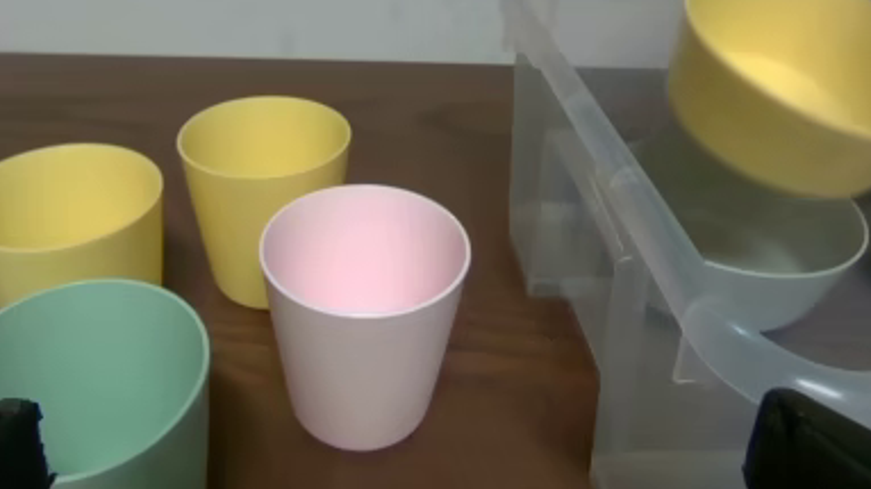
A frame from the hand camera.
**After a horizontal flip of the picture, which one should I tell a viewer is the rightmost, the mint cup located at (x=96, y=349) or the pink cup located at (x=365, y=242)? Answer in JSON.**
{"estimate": "the mint cup"}

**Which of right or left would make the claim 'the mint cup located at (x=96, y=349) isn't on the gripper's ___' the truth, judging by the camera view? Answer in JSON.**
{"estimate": "right"}

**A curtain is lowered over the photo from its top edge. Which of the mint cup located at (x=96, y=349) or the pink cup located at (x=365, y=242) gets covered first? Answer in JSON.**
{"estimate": "the pink cup"}

